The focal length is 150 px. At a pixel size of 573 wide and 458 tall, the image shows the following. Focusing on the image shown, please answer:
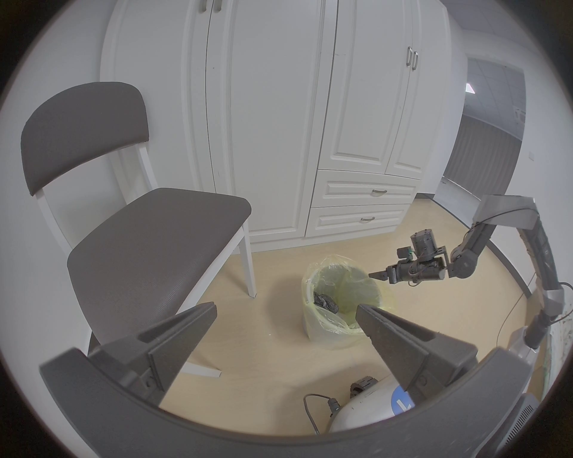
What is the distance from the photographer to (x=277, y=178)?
58.3 centimetres

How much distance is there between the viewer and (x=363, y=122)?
0.51 m

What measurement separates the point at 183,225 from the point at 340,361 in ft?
2.10

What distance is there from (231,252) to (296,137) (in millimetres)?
443

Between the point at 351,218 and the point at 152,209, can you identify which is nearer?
the point at 152,209

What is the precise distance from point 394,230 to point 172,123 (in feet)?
4.85

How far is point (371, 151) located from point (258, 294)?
0.81 meters

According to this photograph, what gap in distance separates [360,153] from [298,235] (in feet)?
1.62

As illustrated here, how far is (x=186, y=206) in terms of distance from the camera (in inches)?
12.81

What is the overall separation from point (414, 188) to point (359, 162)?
56.4cm

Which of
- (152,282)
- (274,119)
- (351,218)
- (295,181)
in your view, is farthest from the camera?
(351,218)

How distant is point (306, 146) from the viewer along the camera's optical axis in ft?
1.73

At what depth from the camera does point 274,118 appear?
0.44 m

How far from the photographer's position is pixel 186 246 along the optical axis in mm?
232

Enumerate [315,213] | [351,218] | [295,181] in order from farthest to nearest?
[351,218] > [315,213] > [295,181]

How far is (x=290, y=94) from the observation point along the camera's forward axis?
15.70 inches

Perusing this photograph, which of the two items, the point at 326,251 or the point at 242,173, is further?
the point at 326,251

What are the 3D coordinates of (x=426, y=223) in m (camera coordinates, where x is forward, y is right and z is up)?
(1.258, 1.452, 0.066)

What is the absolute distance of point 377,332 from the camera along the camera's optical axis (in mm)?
61

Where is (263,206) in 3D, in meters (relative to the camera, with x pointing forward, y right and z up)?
(0.646, -0.095, 0.098)

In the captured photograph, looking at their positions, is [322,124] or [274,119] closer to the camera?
[274,119]

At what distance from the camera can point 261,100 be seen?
1.294 ft

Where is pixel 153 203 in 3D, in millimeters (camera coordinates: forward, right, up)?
(330, -351, 70)
